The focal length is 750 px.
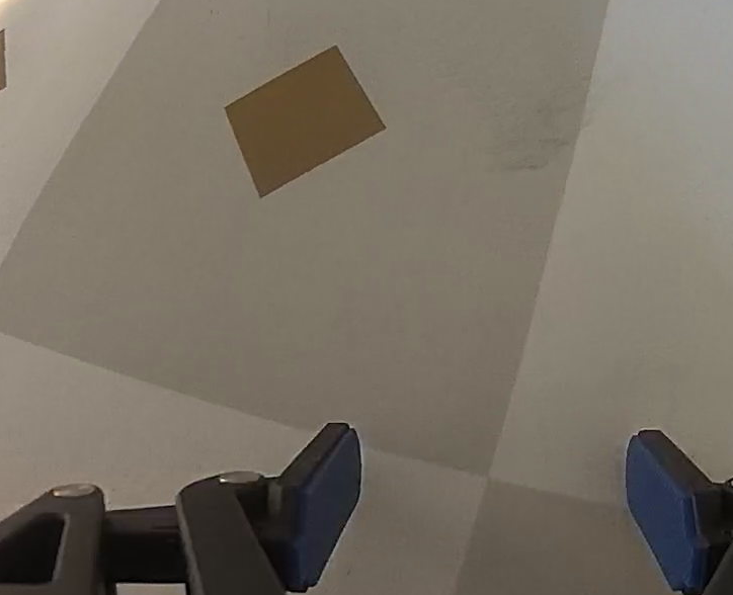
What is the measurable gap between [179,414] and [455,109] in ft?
0.391

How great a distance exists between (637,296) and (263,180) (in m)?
0.114

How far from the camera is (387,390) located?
186 mm

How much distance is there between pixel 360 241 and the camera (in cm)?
20.8

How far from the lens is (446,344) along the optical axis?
0.617 feet

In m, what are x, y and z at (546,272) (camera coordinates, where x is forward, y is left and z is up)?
(0.191, -0.046, 0.006)

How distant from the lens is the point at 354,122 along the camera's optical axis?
229 mm

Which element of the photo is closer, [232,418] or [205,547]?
[205,547]

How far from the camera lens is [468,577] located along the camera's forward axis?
0.521ft

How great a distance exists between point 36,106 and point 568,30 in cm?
20.0

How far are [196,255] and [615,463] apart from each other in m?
0.130

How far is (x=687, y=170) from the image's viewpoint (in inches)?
7.72

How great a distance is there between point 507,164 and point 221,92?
103 millimetres

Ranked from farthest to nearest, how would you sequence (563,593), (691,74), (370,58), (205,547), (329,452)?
(370,58)
(691,74)
(563,593)
(329,452)
(205,547)

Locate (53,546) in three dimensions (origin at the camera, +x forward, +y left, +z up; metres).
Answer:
(0.087, 0.041, -0.032)

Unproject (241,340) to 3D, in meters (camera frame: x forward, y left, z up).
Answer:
(0.201, 0.034, -0.012)

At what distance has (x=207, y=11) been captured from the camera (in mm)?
270

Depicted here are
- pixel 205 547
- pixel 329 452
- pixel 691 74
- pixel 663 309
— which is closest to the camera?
pixel 205 547

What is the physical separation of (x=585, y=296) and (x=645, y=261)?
0.75 inches

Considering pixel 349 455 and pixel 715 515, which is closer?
pixel 715 515

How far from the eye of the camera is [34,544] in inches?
3.35

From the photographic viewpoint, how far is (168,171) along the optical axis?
0.776ft

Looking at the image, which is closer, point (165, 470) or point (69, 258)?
point (165, 470)
